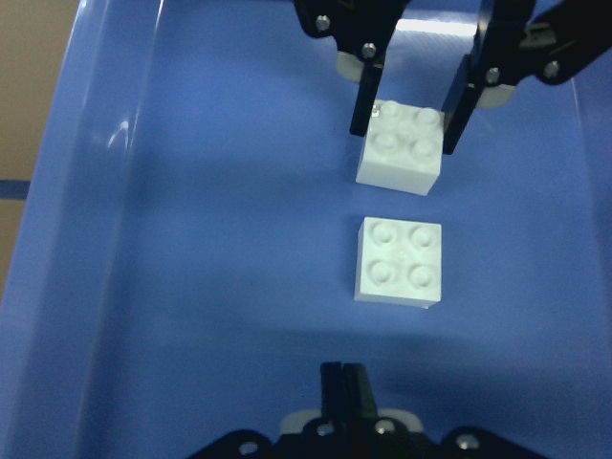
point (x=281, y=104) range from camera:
22.0cm
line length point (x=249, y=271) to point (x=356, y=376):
7.1cm
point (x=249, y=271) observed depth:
19.5cm
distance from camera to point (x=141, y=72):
21.8cm
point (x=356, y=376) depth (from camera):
14.5cm
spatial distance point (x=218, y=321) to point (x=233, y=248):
3.3cm
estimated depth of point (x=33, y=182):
17.3cm
